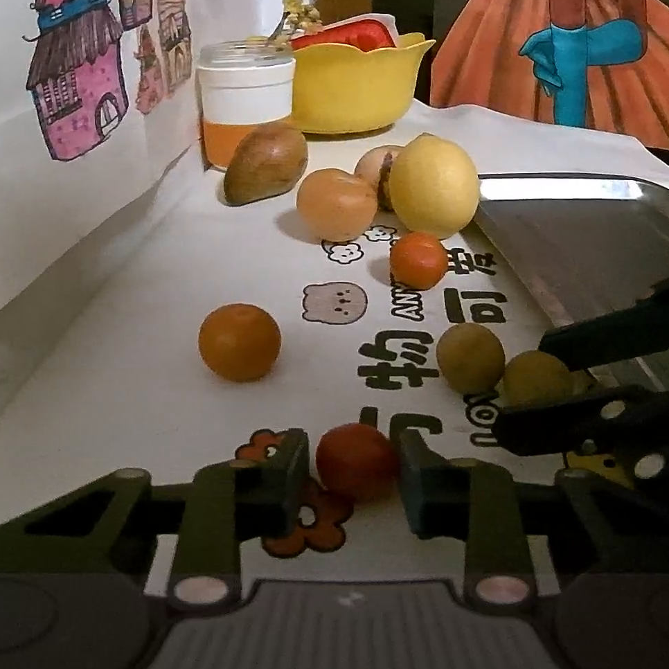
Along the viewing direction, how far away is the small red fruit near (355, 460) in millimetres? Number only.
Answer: 149
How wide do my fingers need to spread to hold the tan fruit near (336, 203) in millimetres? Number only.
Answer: 48
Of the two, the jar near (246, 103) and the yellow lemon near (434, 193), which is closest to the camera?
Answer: yellow lemon
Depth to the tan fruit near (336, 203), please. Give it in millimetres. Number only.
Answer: 289
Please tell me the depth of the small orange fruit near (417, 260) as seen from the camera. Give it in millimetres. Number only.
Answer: 255
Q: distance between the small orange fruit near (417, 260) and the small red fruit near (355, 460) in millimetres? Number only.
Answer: 131
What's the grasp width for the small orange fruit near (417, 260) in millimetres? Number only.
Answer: 30
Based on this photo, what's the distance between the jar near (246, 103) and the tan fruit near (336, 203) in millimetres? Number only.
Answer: 161
